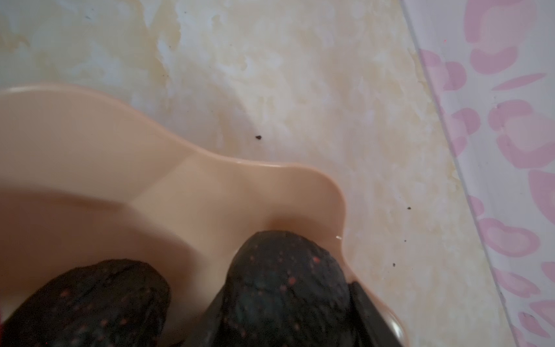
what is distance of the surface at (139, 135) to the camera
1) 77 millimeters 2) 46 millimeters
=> 1) 77 millimeters
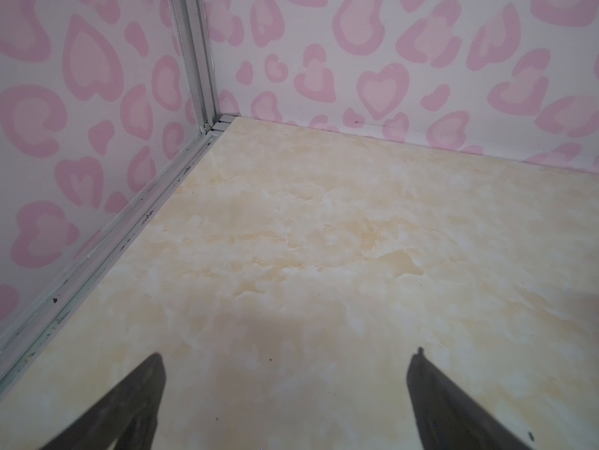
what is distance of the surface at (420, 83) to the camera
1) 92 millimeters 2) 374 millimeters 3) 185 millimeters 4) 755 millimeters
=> 2) 374 millimeters
